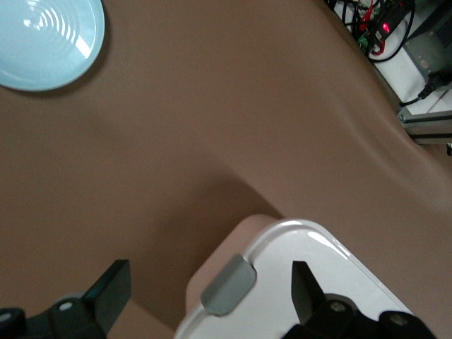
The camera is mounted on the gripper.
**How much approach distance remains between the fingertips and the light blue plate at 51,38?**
~217 mm

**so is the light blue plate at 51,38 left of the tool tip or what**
Yep

